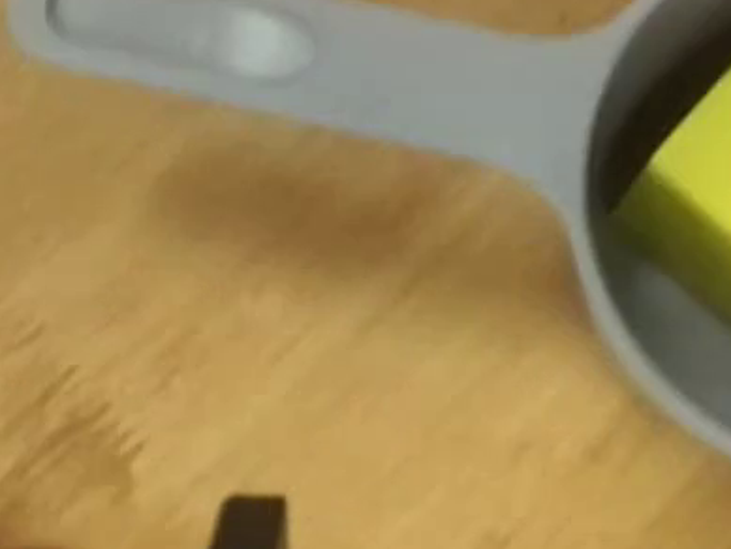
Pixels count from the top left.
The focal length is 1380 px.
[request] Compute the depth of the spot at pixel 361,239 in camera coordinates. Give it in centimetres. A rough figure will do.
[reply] 26 centimetres from the camera.
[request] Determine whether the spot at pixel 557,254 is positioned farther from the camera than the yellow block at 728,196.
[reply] yes
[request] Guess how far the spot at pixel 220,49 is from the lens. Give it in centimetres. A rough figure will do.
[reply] The depth is 21 centimetres.
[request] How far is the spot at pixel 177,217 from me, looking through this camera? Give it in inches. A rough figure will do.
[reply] Roughly 10 inches from the viewpoint.
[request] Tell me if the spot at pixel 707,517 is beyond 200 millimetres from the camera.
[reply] yes
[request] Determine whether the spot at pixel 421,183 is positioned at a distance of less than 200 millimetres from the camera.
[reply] no
